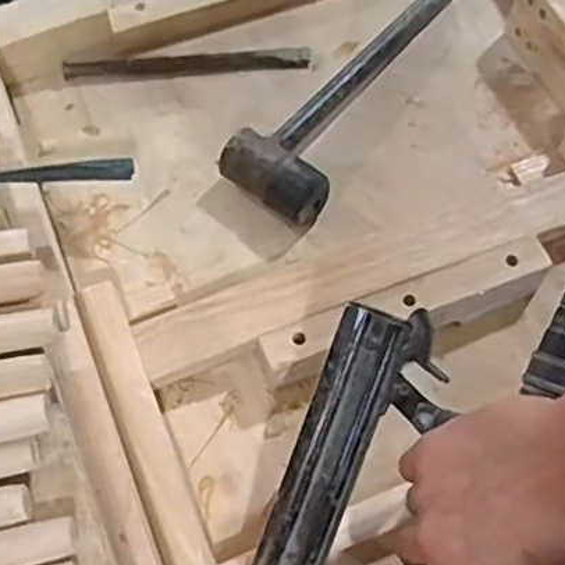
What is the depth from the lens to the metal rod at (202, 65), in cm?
72.1
